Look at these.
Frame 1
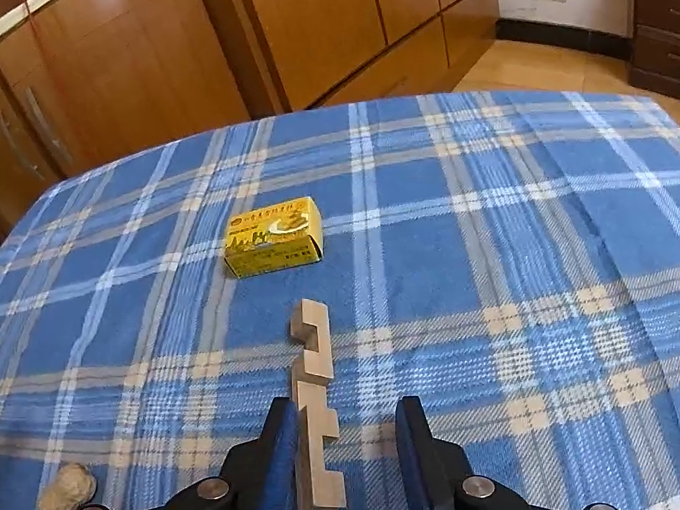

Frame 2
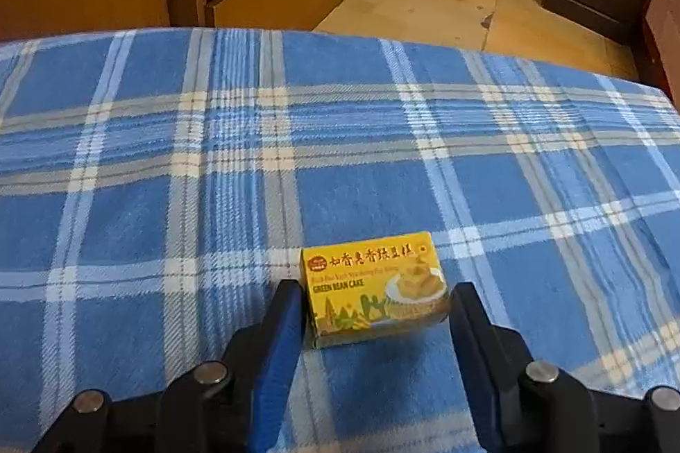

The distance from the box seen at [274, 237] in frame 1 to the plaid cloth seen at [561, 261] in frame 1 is 11.9 cm.
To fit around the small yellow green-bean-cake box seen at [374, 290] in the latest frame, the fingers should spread 2.7 cm.
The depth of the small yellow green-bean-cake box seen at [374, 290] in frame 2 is 11.4 cm.
